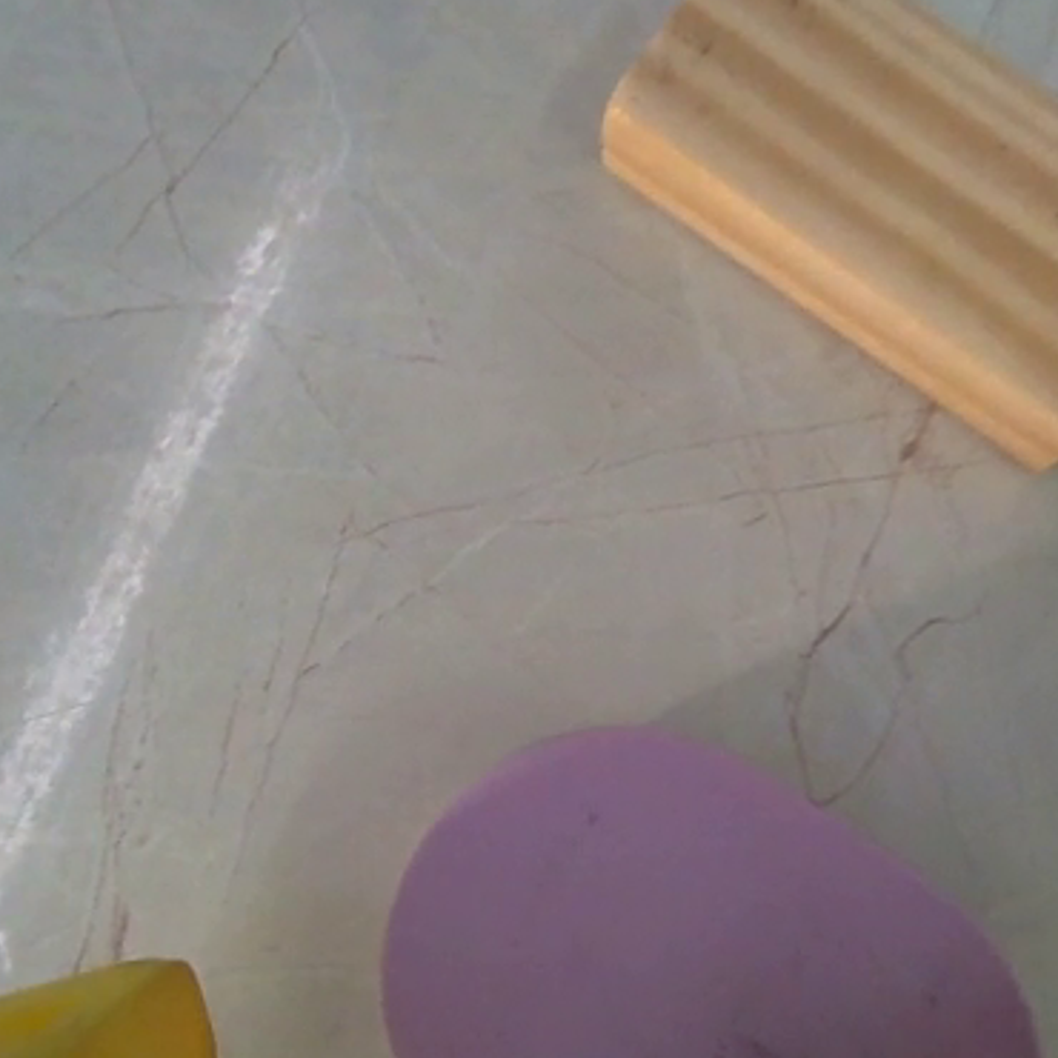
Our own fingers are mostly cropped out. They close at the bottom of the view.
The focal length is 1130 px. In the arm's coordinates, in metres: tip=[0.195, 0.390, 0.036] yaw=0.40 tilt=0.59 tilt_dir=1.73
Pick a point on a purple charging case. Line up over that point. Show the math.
Purple charging case: at (710, 1007)
Going straight down, the gripper lands at: (707, 1012)
Error right in the picture ≈ 0.000 m
Error up in the picture ≈ 0.000 m
Picture right, in the arm's axes = (cos(yaw), sin(yaw)) = (cos(0.40), sin(0.40)) = (0.921, 0.389)
Picture up, in the arm's axes = (-sin(yaw), cos(yaw)) = (-0.389, 0.921)
Move = error right * picture right + error up * picture up = 0.000 * (0.921, 0.389) + 0.000 * (-0.389, 0.921) = (0.000, 0.000) m
Target = tip + move = (0.195, 0.390) + (0.000, 0.000) = (0.195, 0.390) m
Length of the move = sqrt(0.000^2 + 0.000^2) = 0.000 m
Lined up to begin with (within 0.02 m)? 0.000 < 0.02, so yes
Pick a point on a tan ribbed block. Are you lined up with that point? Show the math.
Tan ribbed block: at (916, 181)
Going straight down, the gripper lands at: (707, 1012)
Error right in the picture ≈ 0.022 m
Error up in the picture ≈ 0.079 m
Picture right, in the arm's axes = (cos(yaw), sin(yaw)) = (cos(0.40), sin(0.40)) = (0.921, 0.389)
Picture up, in the arm's axes = (-sin(yaw), cos(yaw)) = (-0.389, 0.921)
Move = error right * picture right + error up * picture up = 0.022 * (0.921, 0.389) + 0.079 * (-0.389, 0.921) = (-0.010, 0.081) m
Target = tip + move = (0.195, 0.390) + (-0.010, 0.081) = (0.185, 0.471) m
Length of the move = sqrt((-0.010)^2 + 0.081^2) = 0.082 m
Lined up (within 0.02 m)? 0.082 >= 0.02, so no
